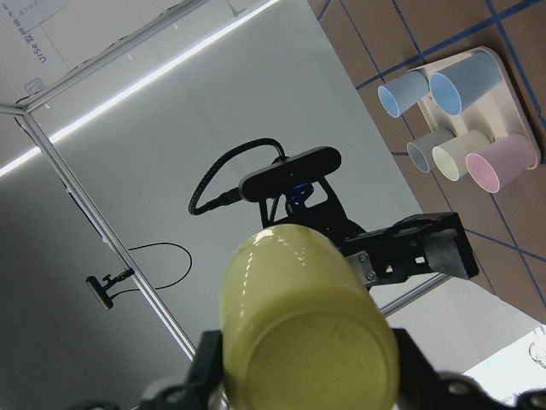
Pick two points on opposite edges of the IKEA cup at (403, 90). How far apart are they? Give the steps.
Physical size: about 6.4 cm
Opposite edges: (397, 77), (410, 105)
Size in pixels = sqrt((410 - 397)^2 + (105 - 77)^2) = 31 px
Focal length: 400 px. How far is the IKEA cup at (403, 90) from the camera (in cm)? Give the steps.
Depth = focal length * physical size / size in pixels = 400 * 6.4 / 31 = 82.6 cm
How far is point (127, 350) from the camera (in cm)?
245.6
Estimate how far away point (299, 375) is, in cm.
12.5
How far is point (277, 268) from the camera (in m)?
0.146
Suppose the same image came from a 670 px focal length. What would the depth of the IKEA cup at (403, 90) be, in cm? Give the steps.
Depth = focal length * physical size / size in pixels = 670 * 6.4 / 31 = 138.3 cm
